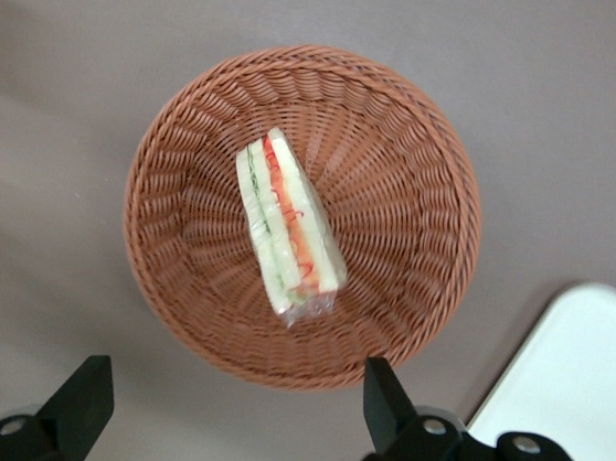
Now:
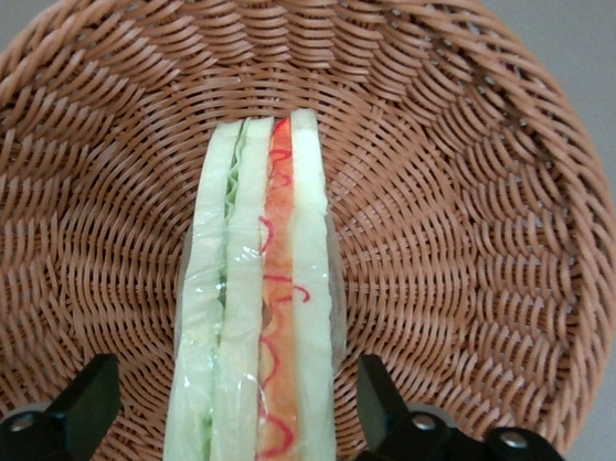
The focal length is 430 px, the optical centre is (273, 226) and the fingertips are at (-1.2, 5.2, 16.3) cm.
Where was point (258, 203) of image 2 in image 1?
[268, 183]
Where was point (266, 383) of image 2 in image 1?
[297, 254]
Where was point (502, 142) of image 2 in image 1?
[393, 114]
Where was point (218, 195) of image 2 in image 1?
[249, 188]
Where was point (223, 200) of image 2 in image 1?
[253, 189]
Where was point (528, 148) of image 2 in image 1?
[407, 114]
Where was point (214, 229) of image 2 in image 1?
[254, 203]
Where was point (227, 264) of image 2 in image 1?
[265, 215]
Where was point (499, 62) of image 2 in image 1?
[377, 81]
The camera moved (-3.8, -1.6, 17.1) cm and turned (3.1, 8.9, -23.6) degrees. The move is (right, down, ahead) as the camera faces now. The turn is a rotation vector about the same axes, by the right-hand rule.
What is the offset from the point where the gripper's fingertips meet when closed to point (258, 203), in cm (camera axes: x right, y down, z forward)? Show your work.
Same point in image 1: (268, 183)
Lens distortion: small
Corrected for the turn = (268, 183) rotated by (-3.1, -8.9, 23.6) degrees = (216, 193)
Parallax in x = 216 - 258 = -42 px
Pixels from centre = 216 - 273 = -57 px
Depth = (focal length * move right - pixels from centre * move ahead) / parallax = (430 * (-3.8) - (-57) * 17.1) / (-42) = (-1634 - (-974.7)) / (-42) = -659.3 / (-42) = 15.7 cm
Right of the camera = (x - centre x) * depth / focal length = (258 - 273) * 15.7 / 430 = -0.5 cm
Down from the camera = (y - centre y) * depth / focal length = (203 - 226) * 15.7 / 430 = -0.8 cm
Offset = (right, down, depth) - fingertips = (-0.5, -0.8, 15.7) - (-1.2, 5.2, 16.3) = (0.7, -6.0, -0.6) cm
If I closed now, would that point be between the fingertips? no
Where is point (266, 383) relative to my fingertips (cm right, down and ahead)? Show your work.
Same point in image 1: (297, 254)
Lens distortion: small
Corrected for the turn = (297, 254) rotated by (-3.1, -8.9, 23.6) degrees = (214, 271)
Parallax in y = 271 - 383 = -112 px
Pixels from centre = 271 - 226 = 45 px
Depth = (focal length * move down - pixels from centre * move ahead) / parallax = (430 * (-1.6) - 45 * 17.1) / (-112) = (-688 - 769.5) / (-112) = -1457.5 / (-112) = 13.0 cm
Right of the camera = (x - centre x) * depth / focal length = (266 - 273) * 13.0 / 430 = -0.2 cm
Down from the camera = (y - centre y) * depth / focal length = (383 - 226) * 13.0 / 430 = 4.7 cm
Offset = (right, down, depth) - fingertips = (-0.2, 4.7, 13.0) - (-1.2, 5.2, 16.3) = (1.0, -0.5, -3.3) cm
If I closed now, would that point be between the fingertips? maybe
